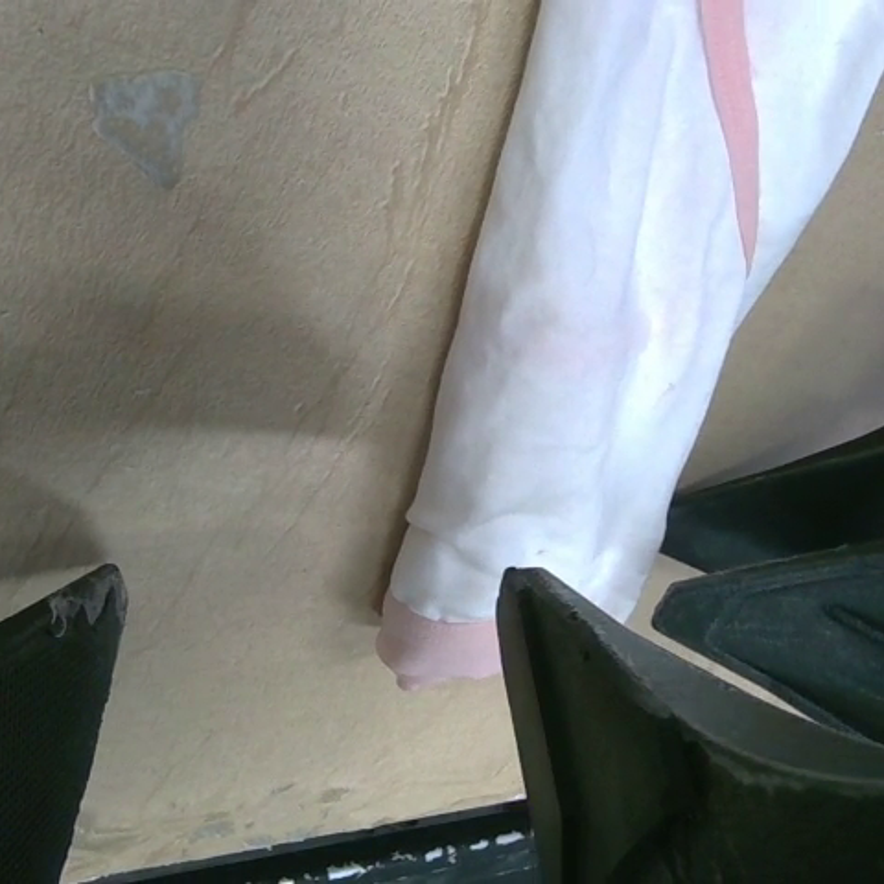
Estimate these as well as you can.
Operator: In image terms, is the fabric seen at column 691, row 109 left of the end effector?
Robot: no
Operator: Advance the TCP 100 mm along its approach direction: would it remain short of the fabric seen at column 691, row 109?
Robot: no
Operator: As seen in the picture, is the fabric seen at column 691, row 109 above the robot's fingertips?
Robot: yes
